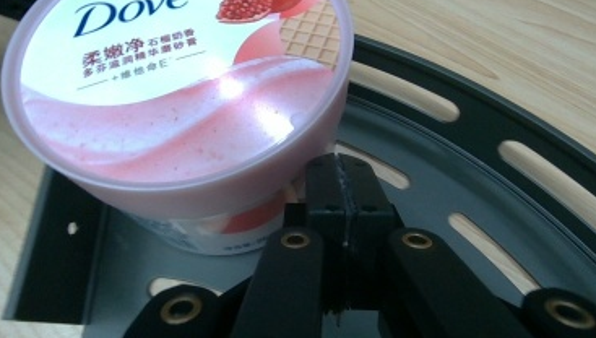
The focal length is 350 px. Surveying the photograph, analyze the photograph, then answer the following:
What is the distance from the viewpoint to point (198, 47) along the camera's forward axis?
0.095 m

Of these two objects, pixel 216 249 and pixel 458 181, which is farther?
pixel 458 181

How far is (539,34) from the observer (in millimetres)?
192

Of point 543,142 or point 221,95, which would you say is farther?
point 543,142

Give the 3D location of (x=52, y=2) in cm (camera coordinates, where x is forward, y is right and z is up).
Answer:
(10.7, -7.5, 5.1)

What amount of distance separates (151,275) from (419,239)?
0.108 meters

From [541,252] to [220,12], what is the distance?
14.6cm

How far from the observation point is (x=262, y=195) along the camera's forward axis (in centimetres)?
9.3

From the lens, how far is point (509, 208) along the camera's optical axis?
0.472 feet

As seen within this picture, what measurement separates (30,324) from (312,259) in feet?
0.426

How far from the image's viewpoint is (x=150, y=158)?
8.2cm

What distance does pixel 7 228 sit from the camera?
150 millimetres

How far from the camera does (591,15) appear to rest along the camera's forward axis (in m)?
0.197

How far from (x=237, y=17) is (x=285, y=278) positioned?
7.5cm

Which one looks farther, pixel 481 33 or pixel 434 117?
pixel 481 33

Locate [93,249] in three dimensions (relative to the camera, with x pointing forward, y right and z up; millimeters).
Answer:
(138, -80, -32)

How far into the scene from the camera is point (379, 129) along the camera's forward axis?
0.164 m

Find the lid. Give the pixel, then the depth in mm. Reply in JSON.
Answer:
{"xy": [177, 80], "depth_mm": 91}
